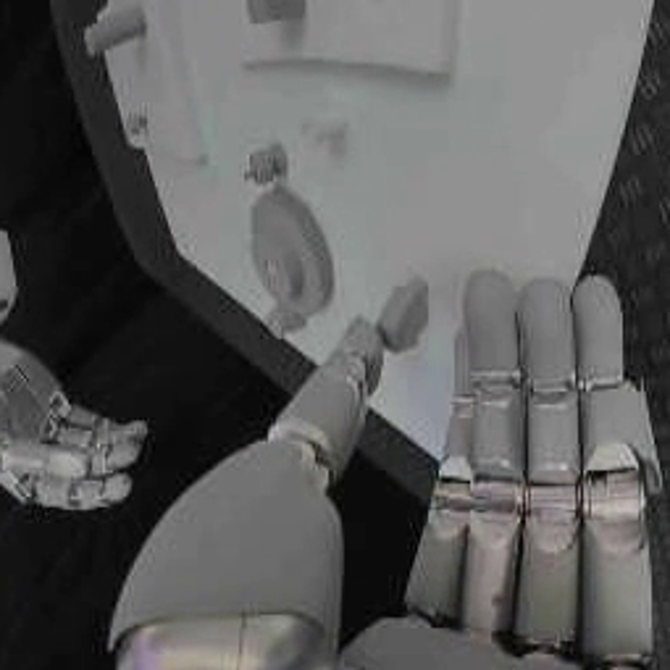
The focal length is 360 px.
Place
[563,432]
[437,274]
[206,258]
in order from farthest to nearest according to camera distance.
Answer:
[206,258]
[437,274]
[563,432]

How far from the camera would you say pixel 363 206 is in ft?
0.533

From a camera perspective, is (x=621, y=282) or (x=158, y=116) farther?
(x=158, y=116)

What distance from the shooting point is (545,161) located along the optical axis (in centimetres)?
9.2

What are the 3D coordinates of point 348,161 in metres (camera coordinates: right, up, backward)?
(0.005, 0.062, -0.155)

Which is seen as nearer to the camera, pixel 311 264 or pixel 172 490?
pixel 311 264

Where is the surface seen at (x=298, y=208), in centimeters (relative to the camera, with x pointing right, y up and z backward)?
(-2.0, 5.4, -19.1)

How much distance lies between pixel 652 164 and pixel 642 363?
5.6cm

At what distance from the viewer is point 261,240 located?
0.689ft

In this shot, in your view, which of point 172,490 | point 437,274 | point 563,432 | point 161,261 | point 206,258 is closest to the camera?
point 563,432

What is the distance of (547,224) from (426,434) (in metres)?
0.140

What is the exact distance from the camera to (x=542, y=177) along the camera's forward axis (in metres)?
0.095

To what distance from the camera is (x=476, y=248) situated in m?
0.128

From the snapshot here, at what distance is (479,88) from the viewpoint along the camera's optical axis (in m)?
0.097

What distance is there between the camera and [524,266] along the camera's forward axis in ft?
0.375

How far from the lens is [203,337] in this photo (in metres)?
1.051

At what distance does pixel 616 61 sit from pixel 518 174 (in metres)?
0.042

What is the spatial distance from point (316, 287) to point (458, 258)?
90 mm

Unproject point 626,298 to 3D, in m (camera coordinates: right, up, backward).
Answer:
(0.092, 0.014, -0.091)

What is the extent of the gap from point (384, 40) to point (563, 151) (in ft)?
0.210

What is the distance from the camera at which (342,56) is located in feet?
0.407

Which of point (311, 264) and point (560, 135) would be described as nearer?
point (560, 135)

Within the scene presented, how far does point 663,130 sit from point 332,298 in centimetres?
17.7
